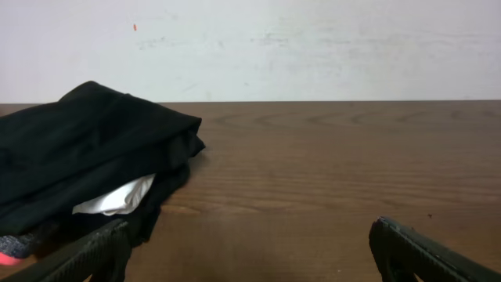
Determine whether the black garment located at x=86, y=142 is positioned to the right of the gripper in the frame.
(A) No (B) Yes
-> (A)
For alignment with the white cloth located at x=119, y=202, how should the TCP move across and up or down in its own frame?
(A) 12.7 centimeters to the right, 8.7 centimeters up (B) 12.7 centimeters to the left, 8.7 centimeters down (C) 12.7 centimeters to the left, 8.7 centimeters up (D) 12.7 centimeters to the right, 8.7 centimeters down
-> (B)
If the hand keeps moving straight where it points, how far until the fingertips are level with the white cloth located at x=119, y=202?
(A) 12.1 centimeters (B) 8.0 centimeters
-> (A)
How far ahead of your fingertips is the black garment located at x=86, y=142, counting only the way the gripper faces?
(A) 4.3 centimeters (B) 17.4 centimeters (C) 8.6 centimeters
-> (B)
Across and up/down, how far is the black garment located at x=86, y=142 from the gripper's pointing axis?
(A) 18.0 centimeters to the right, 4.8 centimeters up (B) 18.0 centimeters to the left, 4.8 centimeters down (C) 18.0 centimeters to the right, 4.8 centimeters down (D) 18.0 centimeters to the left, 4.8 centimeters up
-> (B)
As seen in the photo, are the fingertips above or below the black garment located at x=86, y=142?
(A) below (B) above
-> (A)
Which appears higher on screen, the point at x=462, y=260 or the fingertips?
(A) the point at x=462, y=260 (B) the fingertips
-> (B)
